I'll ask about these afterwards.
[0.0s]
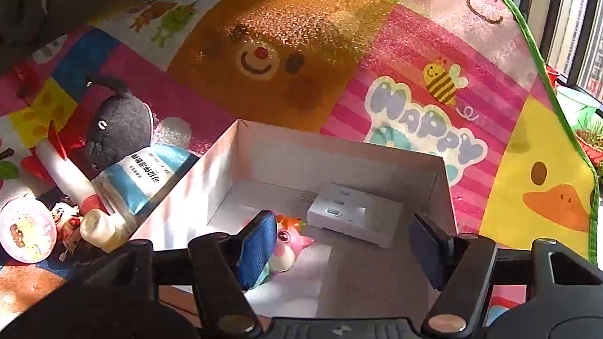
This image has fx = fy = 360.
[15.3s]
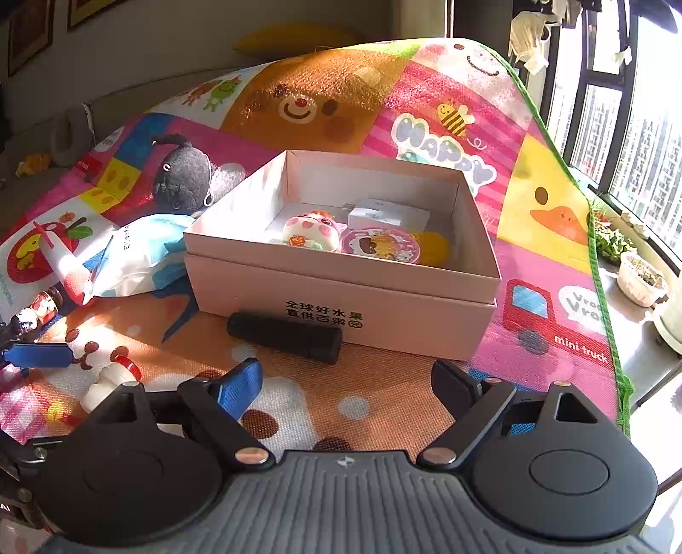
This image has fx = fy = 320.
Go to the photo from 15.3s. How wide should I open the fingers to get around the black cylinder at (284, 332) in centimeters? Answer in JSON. {"answer_cm": 2.5}
